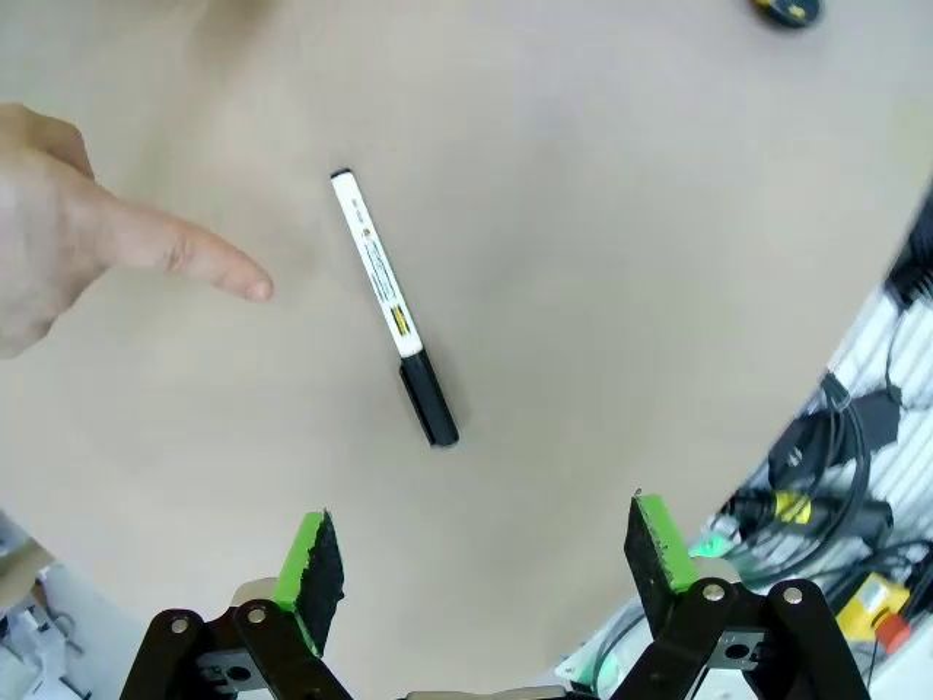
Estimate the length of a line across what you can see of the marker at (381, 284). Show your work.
True size ~ 13.8 cm
Edges: (338, 172), (445, 445)
Size in pixels = sqrt((445 - 338)**2 + (445 - 172)**2) = 293 px
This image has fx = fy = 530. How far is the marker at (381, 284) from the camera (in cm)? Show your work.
Depth = focal length * true size / size in pixels = 530 * 13.8 / 293 = 25.0 cm
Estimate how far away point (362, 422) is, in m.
0.266
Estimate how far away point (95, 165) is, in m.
0.229
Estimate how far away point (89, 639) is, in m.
1.811
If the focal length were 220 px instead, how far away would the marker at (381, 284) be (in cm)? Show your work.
Depth = focal length * true size / size in pixels = 220 * 13.8 / 293 = 10.4 cm
